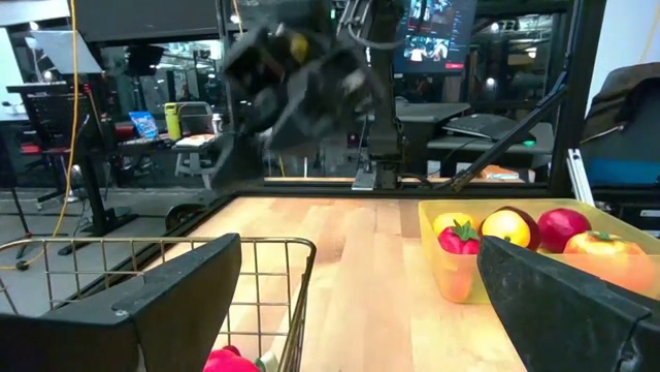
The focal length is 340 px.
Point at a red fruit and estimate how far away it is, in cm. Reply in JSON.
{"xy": [562, 222], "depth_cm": 39.9}
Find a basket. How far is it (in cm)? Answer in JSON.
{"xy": [455, 269], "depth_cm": 36.6}
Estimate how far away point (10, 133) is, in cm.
308.6
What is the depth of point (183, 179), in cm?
335.7
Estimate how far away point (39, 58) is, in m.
2.77
